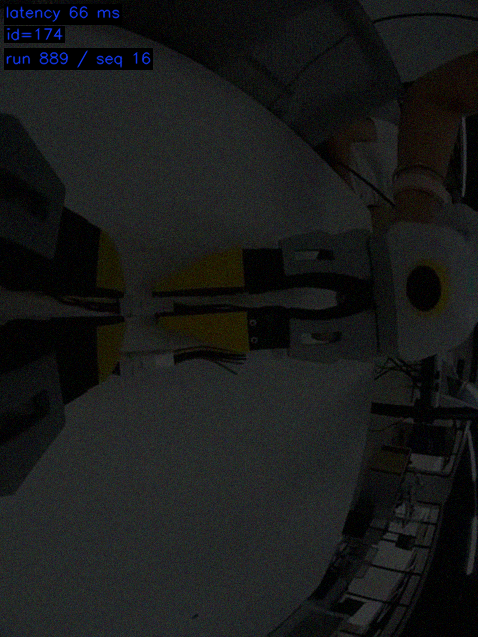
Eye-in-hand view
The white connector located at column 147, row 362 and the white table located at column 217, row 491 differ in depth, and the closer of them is the white connector.
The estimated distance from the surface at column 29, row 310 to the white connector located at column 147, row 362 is 71 mm.
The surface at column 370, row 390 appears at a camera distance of 519 mm.
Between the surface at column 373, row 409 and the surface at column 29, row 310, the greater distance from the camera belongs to the surface at column 373, row 409.
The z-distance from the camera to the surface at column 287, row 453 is 264 mm.
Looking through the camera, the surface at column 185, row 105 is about 149 mm away.
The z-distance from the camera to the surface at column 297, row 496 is 294 mm.
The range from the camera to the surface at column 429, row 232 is 101 mm.
